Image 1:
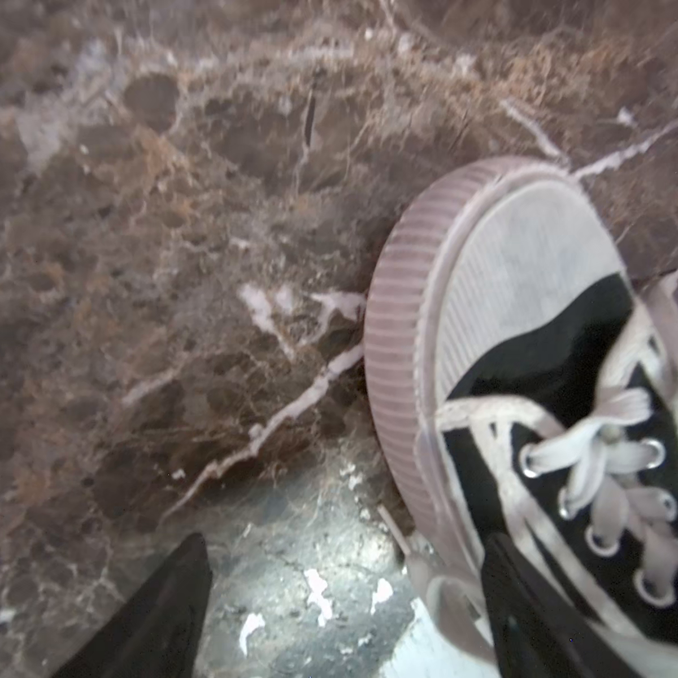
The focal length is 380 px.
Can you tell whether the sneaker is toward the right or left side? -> right
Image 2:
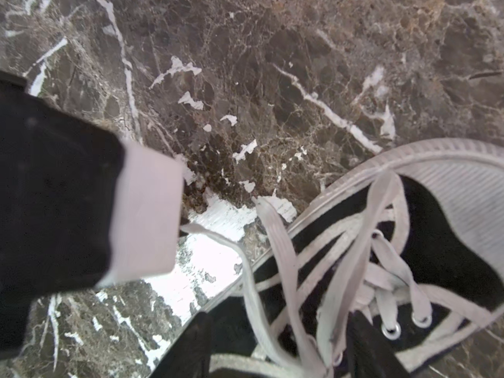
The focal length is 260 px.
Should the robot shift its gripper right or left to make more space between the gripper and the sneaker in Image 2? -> left
